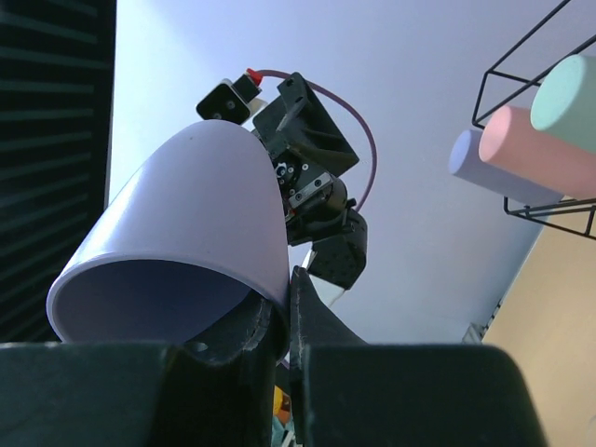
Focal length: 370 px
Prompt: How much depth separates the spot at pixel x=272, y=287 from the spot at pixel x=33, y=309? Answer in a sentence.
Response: Relative to the camera, the spot at pixel x=33, y=309 is deeper than the spot at pixel x=272, y=287 by 2.29 m.

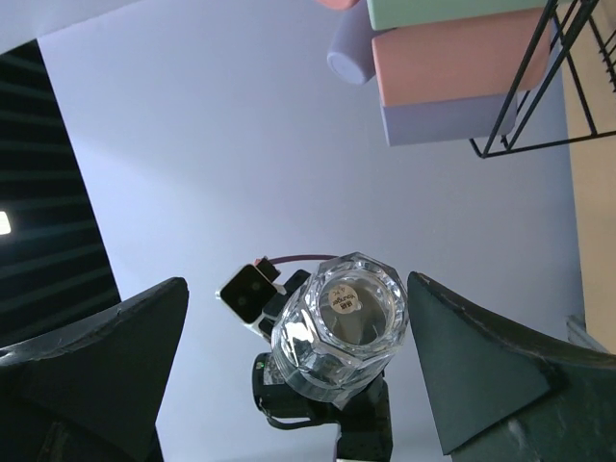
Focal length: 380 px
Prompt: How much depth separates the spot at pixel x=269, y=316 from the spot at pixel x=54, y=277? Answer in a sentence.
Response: Relative to the camera, the spot at pixel x=54, y=277 is deeper than the spot at pixel x=269, y=316 by 1.68 m.

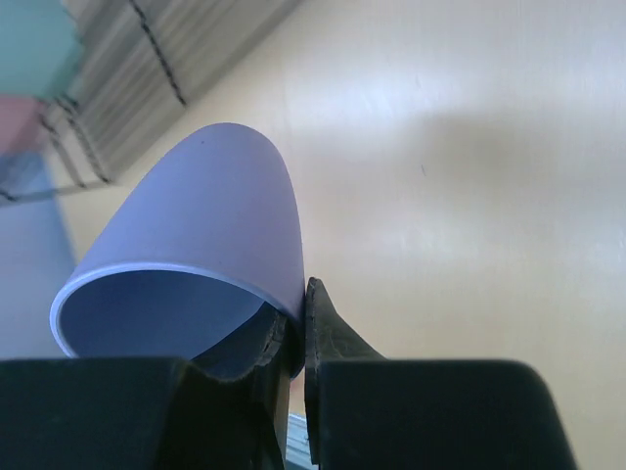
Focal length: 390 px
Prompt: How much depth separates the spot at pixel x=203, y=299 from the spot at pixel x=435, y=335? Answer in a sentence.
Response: Relative to the camera, the spot at pixel x=435, y=335 is deeper than the spot at pixel x=203, y=299 by 0.22 m.

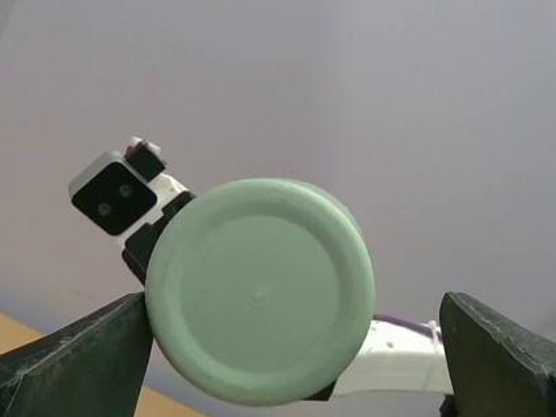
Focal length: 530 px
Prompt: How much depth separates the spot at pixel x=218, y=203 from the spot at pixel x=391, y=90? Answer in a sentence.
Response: Relative to the camera, the spot at pixel x=391, y=90 is deeper than the spot at pixel x=218, y=203 by 0.62 m.

